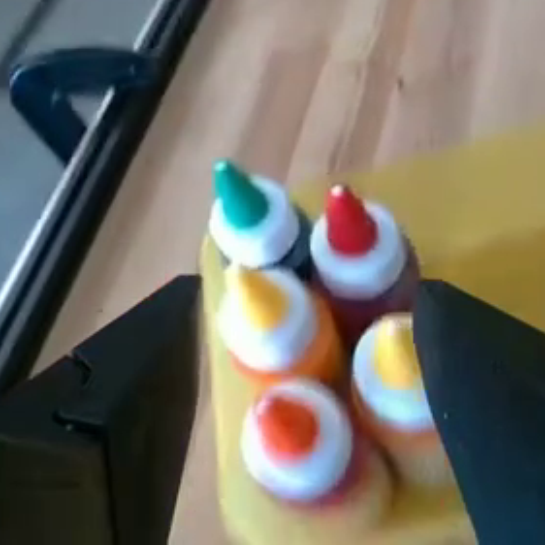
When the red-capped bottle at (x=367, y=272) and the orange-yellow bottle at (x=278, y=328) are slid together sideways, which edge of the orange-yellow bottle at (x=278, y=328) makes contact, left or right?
Right
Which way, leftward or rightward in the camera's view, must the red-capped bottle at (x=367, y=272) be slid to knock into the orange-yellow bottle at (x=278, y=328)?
Leftward
